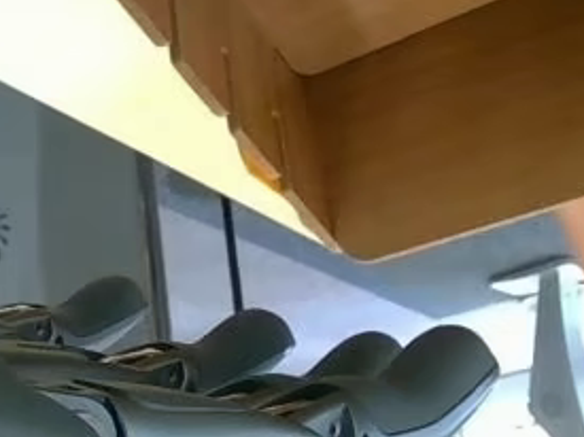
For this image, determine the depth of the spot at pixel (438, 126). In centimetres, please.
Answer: It's about 26.6 cm away.
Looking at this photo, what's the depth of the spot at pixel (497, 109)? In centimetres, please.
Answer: That's 25.8 cm.
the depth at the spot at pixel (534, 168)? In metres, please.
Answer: Estimated at 0.247 m.
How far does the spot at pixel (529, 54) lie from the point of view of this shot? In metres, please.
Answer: About 0.258 m from the camera.
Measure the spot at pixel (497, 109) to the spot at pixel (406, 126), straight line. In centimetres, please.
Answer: approx 2.7 cm
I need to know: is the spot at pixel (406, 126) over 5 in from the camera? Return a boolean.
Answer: True
